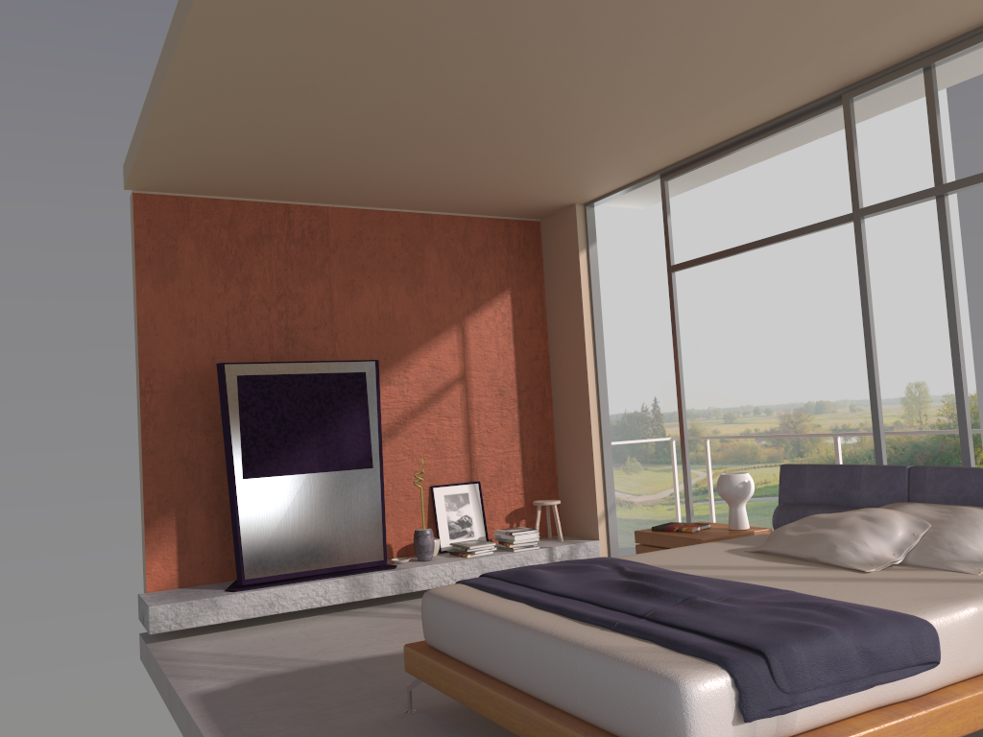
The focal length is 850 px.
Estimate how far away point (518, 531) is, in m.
7.018
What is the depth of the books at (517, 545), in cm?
700.2
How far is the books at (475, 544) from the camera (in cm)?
685.4
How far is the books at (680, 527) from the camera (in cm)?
537.4
